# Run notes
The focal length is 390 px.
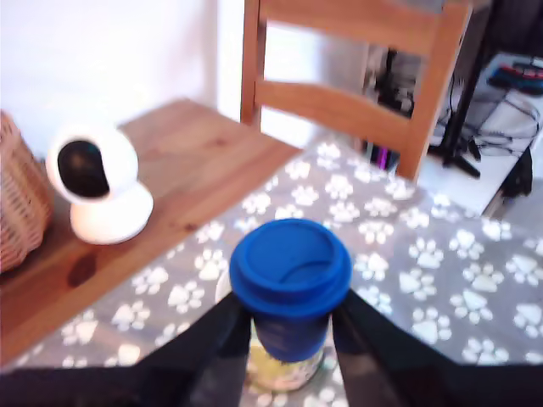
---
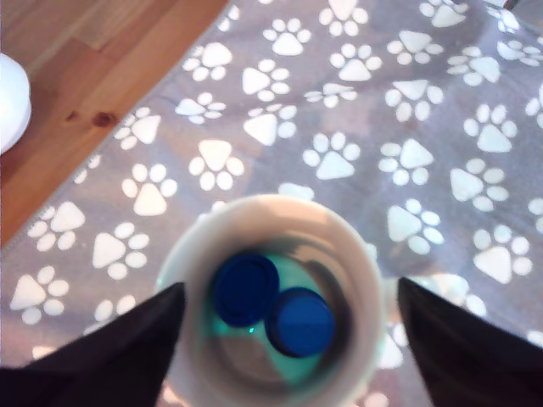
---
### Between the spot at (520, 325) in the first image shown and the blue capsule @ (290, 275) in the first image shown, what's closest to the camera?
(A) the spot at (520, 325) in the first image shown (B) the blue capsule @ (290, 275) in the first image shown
(B) the blue capsule @ (290, 275) in the first image shown

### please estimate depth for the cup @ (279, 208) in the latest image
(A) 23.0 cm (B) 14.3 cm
(B) 14.3 cm

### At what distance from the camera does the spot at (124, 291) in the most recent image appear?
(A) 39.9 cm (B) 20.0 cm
(B) 20.0 cm

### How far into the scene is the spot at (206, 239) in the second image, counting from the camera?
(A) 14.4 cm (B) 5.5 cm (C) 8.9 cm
(A) 14.4 cm

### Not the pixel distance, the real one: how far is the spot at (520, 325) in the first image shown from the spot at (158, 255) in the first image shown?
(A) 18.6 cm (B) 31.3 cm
(B) 31.3 cm

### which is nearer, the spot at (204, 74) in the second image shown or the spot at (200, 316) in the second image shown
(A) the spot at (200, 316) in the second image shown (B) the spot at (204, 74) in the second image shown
(A) the spot at (200, 316) in the second image shown

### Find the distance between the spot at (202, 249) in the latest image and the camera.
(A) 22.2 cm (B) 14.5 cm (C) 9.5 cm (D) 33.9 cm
(B) 14.5 cm

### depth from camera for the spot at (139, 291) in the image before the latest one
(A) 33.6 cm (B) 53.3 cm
(A) 33.6 cm

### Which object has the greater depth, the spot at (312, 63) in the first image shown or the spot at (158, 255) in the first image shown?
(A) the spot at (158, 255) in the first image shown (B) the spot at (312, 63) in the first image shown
(B) the spot at (312, 63) in the first image shown

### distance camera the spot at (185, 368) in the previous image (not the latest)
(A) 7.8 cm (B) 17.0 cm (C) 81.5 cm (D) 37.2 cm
(A) 7.8 cm

